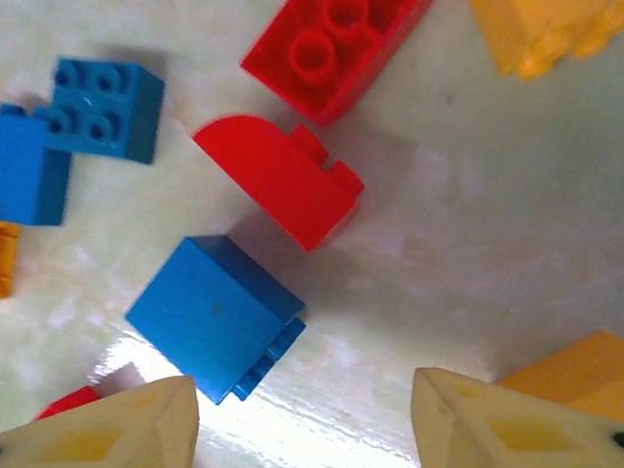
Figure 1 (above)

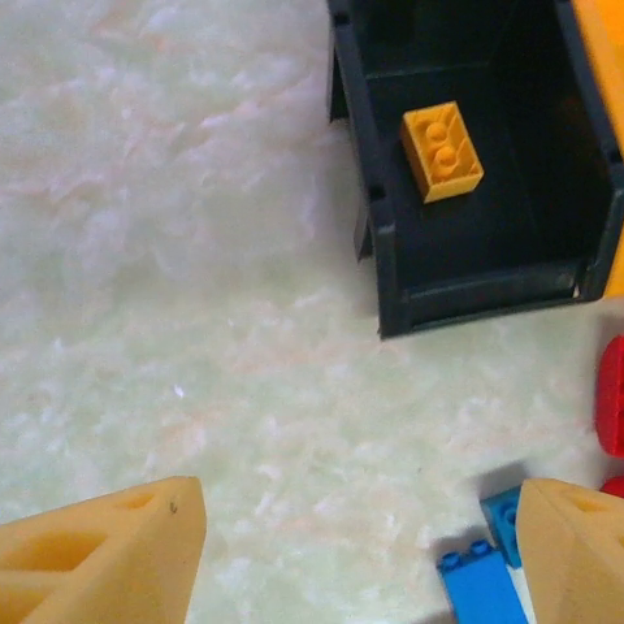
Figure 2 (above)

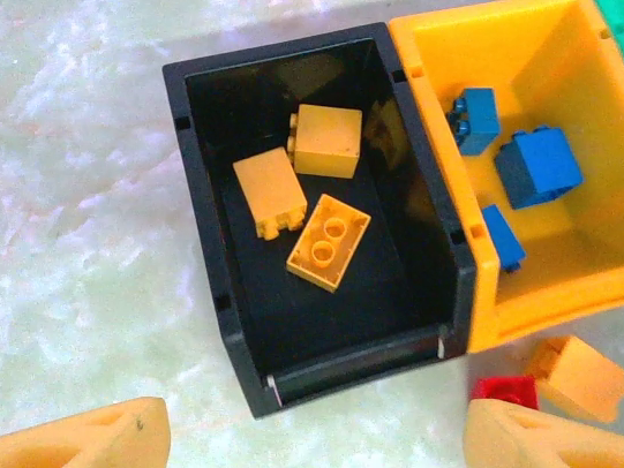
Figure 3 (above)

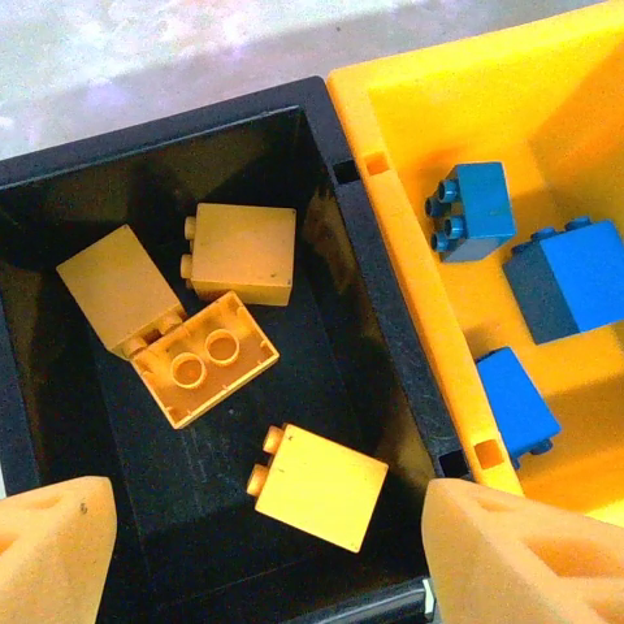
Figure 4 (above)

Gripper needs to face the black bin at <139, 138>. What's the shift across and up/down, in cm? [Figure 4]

4.0 centimeters to the left, 4.3 centimeters up

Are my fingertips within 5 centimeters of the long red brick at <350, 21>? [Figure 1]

no

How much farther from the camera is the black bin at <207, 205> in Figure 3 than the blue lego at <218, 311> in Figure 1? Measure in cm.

8.0 centimeters

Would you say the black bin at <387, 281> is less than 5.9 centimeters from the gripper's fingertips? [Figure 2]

no

